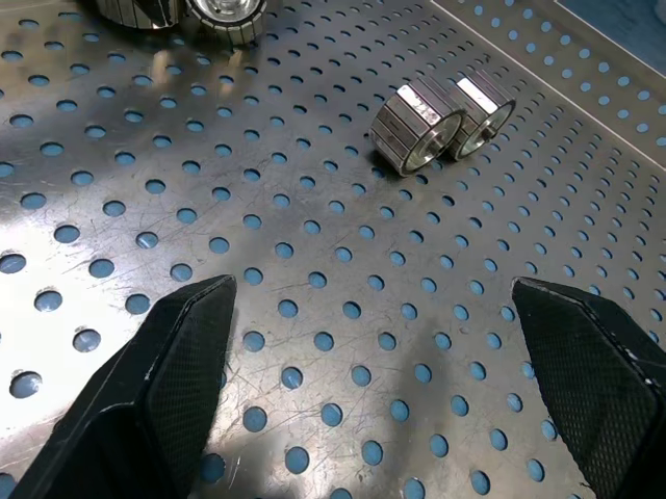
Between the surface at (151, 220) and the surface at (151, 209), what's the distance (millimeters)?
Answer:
4
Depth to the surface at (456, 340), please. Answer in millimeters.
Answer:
134
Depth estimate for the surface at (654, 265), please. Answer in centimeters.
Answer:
19.1
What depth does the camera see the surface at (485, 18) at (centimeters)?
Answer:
27.0
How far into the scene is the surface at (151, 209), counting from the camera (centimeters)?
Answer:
12.4
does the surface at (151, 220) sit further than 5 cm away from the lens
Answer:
Yes
